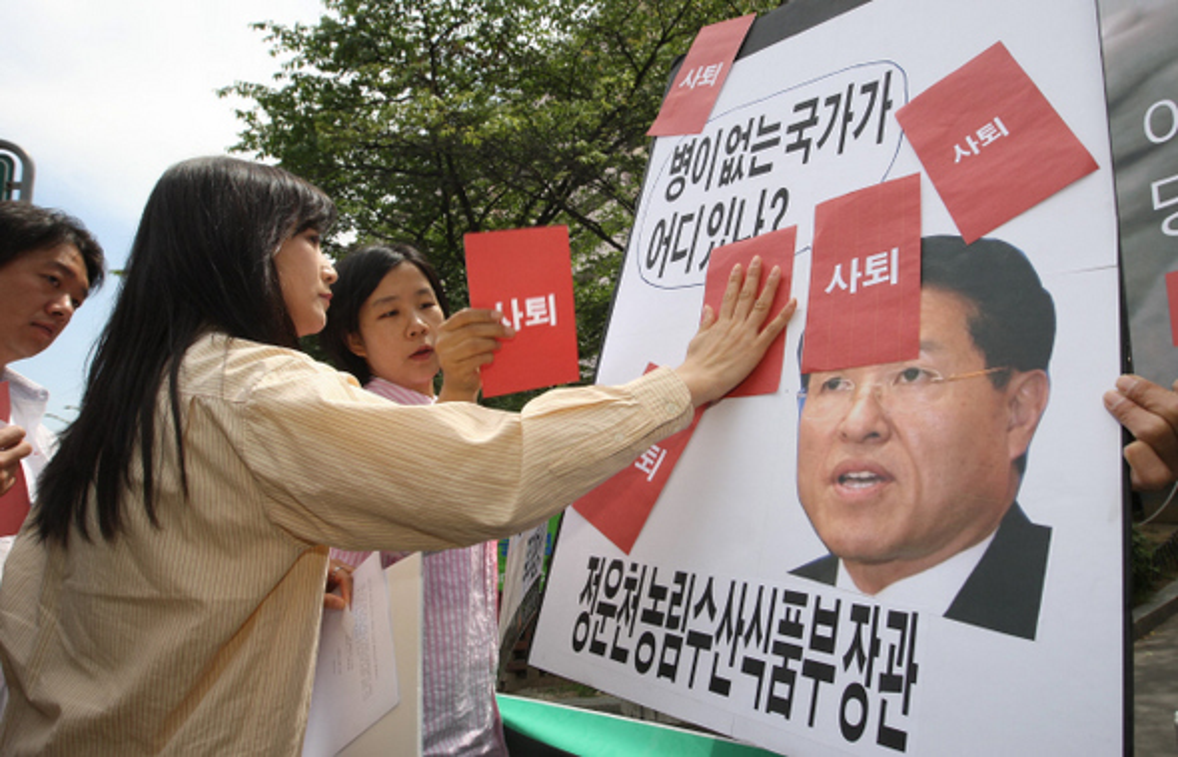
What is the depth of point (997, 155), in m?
1.12
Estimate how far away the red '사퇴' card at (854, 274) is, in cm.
120.6
